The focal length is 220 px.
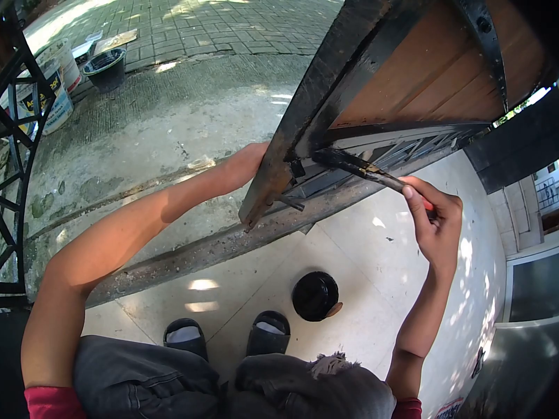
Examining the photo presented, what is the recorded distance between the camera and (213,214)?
0.621 meters

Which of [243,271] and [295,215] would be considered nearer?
[243,271]

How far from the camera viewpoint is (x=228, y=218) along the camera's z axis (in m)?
0.628

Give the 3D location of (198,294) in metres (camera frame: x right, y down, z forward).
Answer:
(-0.216, 0.231, 0.519)

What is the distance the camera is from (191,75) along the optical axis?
947 millimetres

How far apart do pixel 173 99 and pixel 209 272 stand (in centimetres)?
83.6

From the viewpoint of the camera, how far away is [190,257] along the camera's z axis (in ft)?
1.966

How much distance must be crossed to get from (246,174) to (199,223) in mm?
367

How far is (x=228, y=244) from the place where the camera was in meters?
0.649

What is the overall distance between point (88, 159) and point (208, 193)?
79.2cm

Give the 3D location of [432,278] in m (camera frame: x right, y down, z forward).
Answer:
(0.219, 0.094, 0.235)

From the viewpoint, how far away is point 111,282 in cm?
48.7

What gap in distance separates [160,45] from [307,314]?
1.820 metres

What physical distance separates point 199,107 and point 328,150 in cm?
81.9

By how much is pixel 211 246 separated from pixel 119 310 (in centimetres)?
35.1

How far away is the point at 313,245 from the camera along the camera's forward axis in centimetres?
66.3

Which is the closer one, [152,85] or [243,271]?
[243,271]

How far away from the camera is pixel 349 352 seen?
0.605 m

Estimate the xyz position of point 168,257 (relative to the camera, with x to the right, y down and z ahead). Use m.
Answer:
(-0.325, 0.141, 0.563)

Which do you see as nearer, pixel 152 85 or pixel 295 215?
pixel 295 215

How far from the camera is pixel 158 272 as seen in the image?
0.558m
